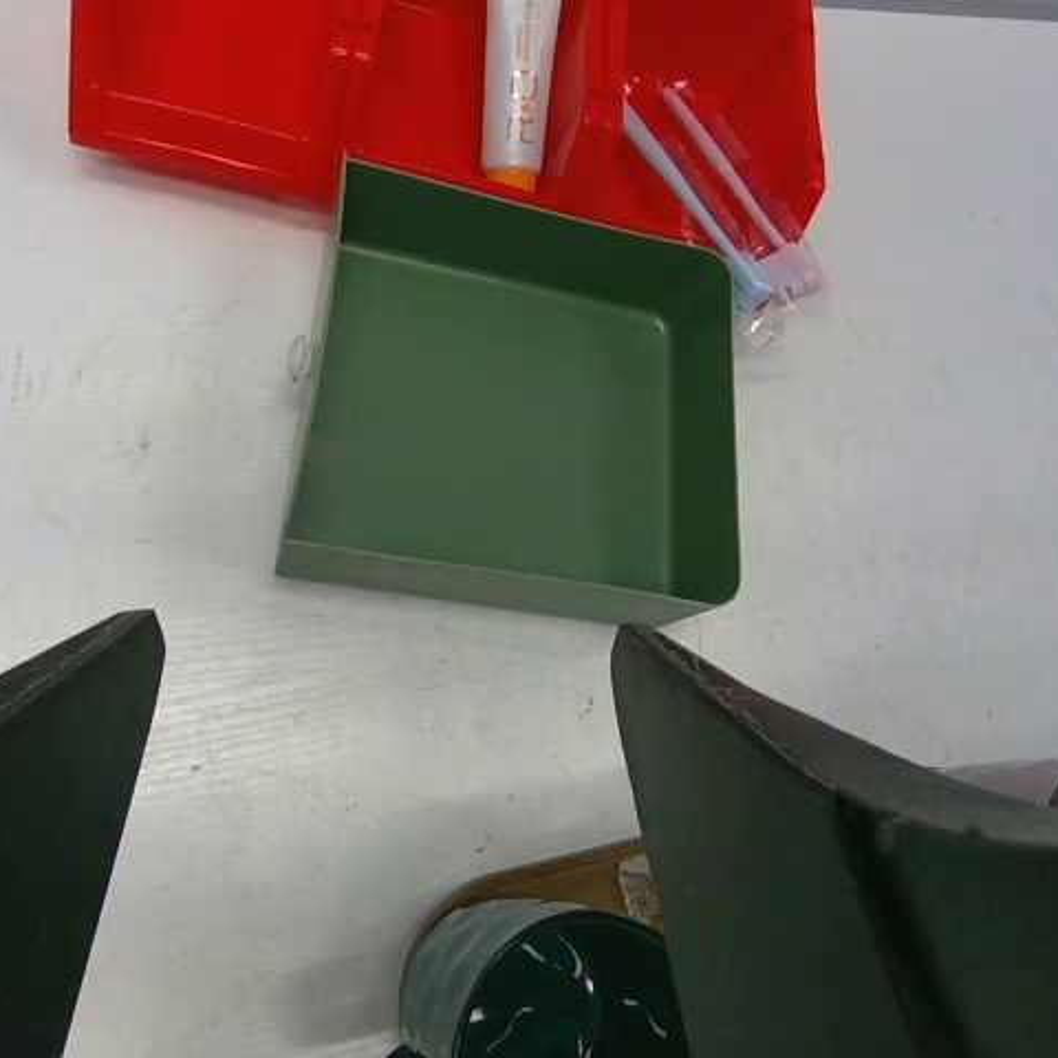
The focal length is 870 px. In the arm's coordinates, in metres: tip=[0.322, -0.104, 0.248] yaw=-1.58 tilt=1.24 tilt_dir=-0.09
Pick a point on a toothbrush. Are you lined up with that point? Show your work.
Toothbrush: at (752, 287)
Going straight down, the gripper lands at: (272, 762)
Gap right in the image ≈ 0.211 m
Gap up in the image ≈ 0.225 m
Image right, in the arm's axes = (cos(yaw), sin(yaw)) = (cos(-1.58), sin(-1.58)) = (-0.009, -1.000)
Image up, in the arm's axes = (-sin(yaw), cos(yaw)) = (1.000, -0.009)
Move = gap right · image right + gap up · image up = 0.211 · (-0.009, -1.000) + 0.225 · (1.000, -0.009) = (0.223, -0.213) m
Goal = tip + move = (0.322, -0.104) + (0.223, -0.213) = (0.545, -0.317) m
Length of the move = √(0.223² + (-0.213)²) = 0.308 m
Lined up (within 0.02 m)? 0.308 ≥ 0.02, so no
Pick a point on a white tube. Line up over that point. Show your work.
White tube: at (516, 115)
Going straight down, the gripper lands at: (272, 762)
Gap right in the image ≈ 0.096 m
Gap up in the image ≈ 0.317 m
Image right, in the arm's axes = (cos(yaw), sin(yaw)) = (cos(-1.58), sin(-1.58)) = (-0.009, -1.000)
Image up, in the arm's axes = (-sin(yaw), cos(yaw)) = (1.000, -0.009)
Move = gap right · image right + gap up · image up = 0.096 · (-0.009, -1.000) + 0.317 · (1.000, -0.009) = (0.316, -0.099) m
Goal = tip + move = (0.322, -0.104) + (0.316, -0.099) = (0.638, -0.203) m
Length of the move = √(0.316² + (-0.099)²) = 0.331 m
Lined up to begin with (within 0.02 m)? 0.331 ≥ 0.02, so no
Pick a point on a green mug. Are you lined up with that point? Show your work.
Green mug: at (580, 970)
Going straight down, the gripper lands at: (272, 762)
Gap right in the image ≈ 0.108 m
Gap up in the image ≈ -0.074 m
Image right, in the arm's axes = (cos(yaw), sin(yaw)) = (cos(-1.58), sin(-1.58)) = (-0.009, -1.000)
Image up, in the arm's axes = (-sin(yaw), cos(yaw)) = (1.000, -0.009)
Move = gap right · image right + gap up · image up = 0.108 · (-0.009, -1.000) + (-0.074) · (1.000, -0.009) = (-0.075, -0.107) m
Goal = tip + move = (0.322, -0.104) + (-0.075, -0.107) = (0.247, -0.211) m
Length of the move = √((-0.075)² + (-0.107)²) = 0.131 m
Lined up (within 0.02 m)? 0.131 ≥ 0.02, so no
